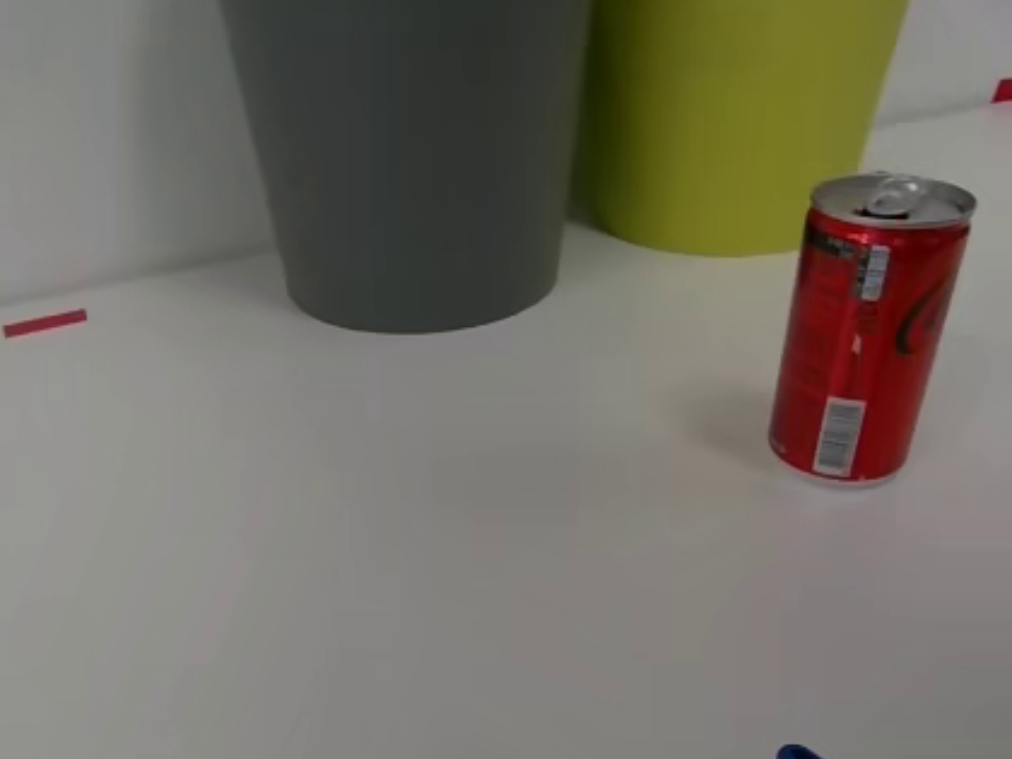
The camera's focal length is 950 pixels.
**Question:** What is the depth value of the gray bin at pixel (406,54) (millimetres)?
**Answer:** 408

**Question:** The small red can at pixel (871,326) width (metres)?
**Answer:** 0.050

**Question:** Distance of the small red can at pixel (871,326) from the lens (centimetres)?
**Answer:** 31.8

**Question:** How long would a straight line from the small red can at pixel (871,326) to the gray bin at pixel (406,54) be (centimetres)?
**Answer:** 22.8

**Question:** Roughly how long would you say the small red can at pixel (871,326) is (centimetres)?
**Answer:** 11.0

